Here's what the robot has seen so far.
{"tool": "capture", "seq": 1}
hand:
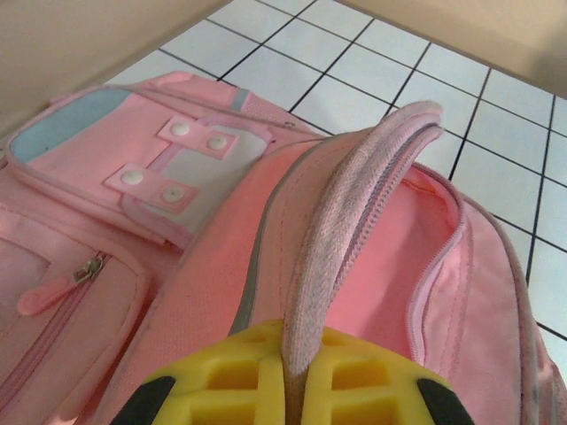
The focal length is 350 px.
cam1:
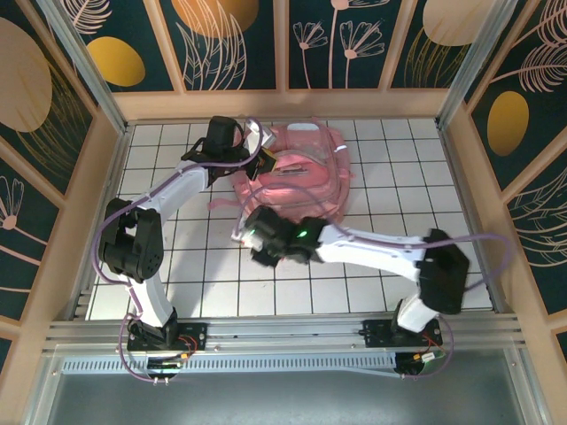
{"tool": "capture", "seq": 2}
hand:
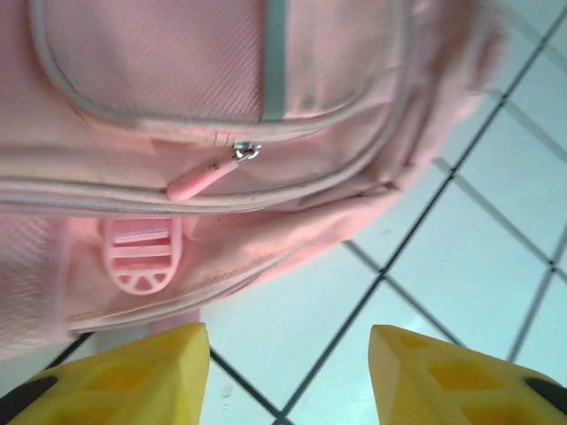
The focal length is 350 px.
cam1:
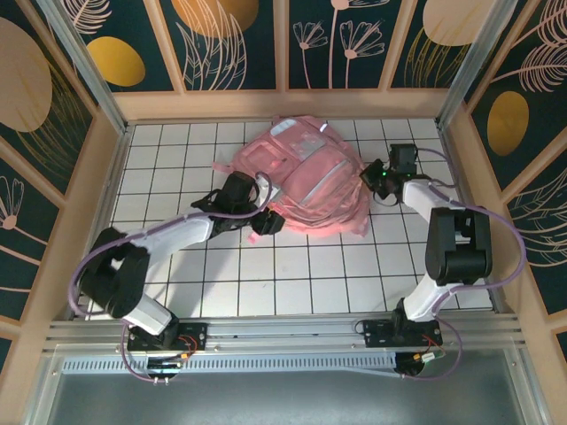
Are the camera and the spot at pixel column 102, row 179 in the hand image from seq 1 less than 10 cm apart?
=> No.
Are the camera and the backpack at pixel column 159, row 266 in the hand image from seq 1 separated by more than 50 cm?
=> No.
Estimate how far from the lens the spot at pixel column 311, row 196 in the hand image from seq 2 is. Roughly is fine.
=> 17 cm.
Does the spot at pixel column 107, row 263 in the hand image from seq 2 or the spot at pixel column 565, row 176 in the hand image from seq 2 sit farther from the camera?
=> The spot at pixel column 565, row 176 in the hand image from seq 2.
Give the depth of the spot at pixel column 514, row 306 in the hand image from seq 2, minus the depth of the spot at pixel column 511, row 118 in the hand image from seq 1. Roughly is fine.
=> -24 cm.
